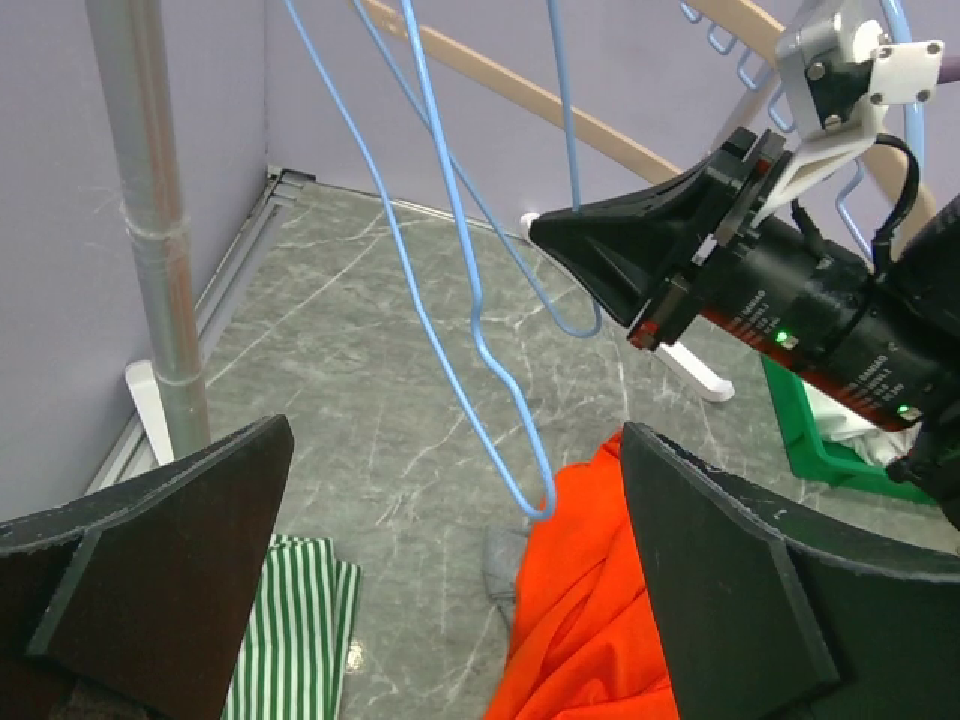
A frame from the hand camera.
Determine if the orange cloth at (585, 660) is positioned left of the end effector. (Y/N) N
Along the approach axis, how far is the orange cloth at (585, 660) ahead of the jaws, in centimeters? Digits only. 3.5
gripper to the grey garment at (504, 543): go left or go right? right
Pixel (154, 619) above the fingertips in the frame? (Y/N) N
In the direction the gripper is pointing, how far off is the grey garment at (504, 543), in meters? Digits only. 0.139
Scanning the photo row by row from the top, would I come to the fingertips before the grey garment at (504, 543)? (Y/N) Y
